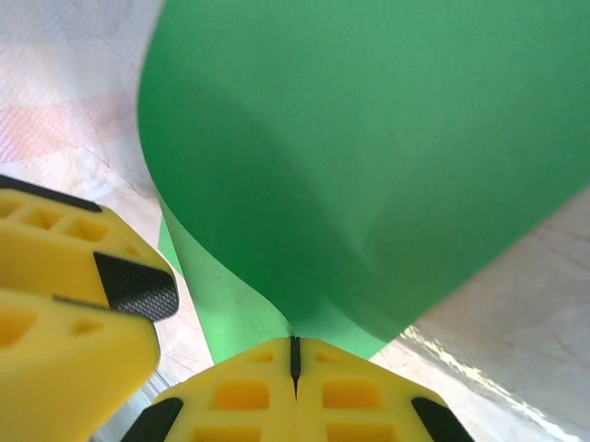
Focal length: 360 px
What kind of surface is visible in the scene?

A pale, whitish surface with a marbled look, partly with faint pink areas.

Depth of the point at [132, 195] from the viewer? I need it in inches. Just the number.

6.8

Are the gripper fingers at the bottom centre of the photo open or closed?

Closed, tips together

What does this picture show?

Yellow gripper fingers with black tips meet at the edge of a curved green sheet above a pale surface.

